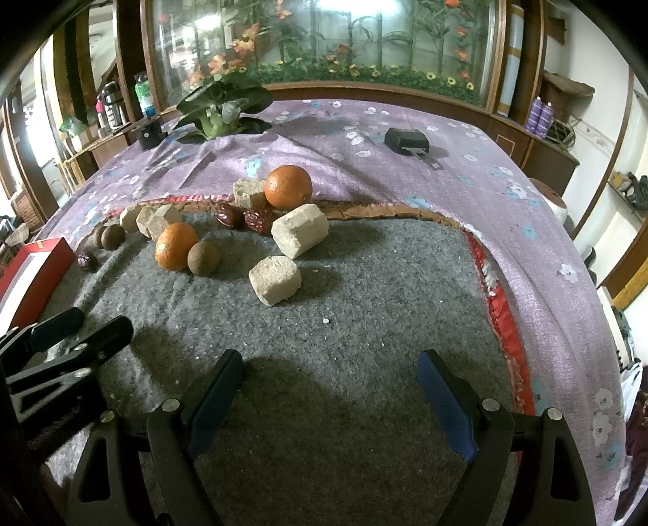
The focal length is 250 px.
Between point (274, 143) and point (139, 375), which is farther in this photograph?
point (274, 143)

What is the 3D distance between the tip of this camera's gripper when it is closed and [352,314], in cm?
2.5

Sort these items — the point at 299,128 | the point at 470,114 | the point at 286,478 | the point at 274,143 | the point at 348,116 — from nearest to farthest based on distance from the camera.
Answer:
the point at 286,478
the point at 274,143
the point at 299,128
the point at 348,116
the point at 470,114

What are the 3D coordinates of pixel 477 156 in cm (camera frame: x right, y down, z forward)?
(23.0, -20.1, 29.1)

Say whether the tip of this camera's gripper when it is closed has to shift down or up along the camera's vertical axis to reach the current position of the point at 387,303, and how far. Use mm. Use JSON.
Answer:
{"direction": "up", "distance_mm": 28}

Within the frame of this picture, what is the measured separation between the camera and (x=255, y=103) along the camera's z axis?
0.279 meters

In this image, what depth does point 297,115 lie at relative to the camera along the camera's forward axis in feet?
1.286

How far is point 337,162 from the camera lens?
0.824 ft

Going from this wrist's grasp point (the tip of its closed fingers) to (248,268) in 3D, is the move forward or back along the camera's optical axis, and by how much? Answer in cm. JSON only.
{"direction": "forward", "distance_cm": 2.4}

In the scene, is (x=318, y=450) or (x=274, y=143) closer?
(x=318, y=450)

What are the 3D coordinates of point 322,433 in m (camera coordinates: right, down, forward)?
(-0.002, 0.064, 0.097)

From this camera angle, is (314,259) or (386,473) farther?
(314,259)

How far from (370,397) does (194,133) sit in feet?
1.489

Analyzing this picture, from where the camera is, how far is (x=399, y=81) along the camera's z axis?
2.798 feet

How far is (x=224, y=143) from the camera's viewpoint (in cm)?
28.7

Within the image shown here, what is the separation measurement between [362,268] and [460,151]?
0.998 ft

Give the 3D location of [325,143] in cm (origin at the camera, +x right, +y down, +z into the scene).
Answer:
(-0.2, -18.9, 28.9)

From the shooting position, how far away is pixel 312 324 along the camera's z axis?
0.427ft

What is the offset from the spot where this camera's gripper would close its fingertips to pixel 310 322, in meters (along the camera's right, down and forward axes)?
(-0.010, -0.018, 0.002)

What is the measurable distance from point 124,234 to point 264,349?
7.06 inches

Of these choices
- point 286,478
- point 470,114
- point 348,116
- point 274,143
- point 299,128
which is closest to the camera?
point 286,478

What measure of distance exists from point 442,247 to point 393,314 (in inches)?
2.46

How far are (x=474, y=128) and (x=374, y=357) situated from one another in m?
0.560

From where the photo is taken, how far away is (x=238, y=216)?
0.551 feet

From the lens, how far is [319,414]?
102mm

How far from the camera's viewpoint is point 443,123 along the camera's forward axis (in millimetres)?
389

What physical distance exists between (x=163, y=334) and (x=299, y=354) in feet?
0.275
